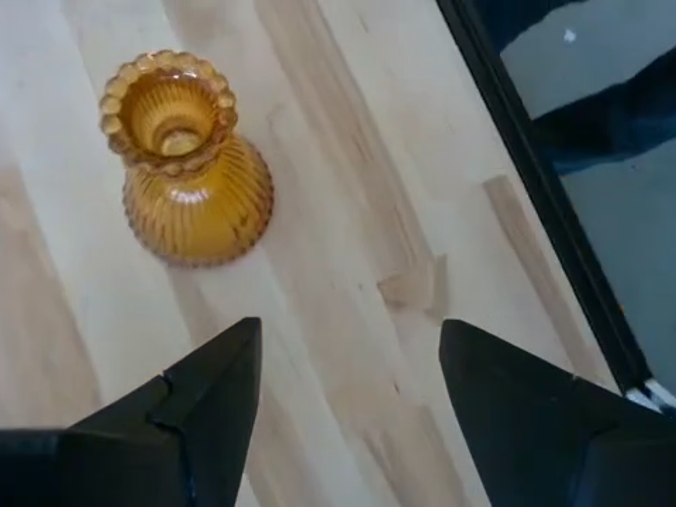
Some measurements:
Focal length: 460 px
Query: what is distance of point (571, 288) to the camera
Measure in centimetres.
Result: Estimated at 25.7cm.
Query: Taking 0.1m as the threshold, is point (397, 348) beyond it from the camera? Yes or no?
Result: Yes
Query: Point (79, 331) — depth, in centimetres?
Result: Estimated at 20.3cm.
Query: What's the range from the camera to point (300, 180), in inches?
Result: I'd say 9.3in.
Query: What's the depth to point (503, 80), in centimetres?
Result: I'd estimate 26.8cm.
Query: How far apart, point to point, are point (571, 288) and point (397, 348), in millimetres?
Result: Looks like 105mm.
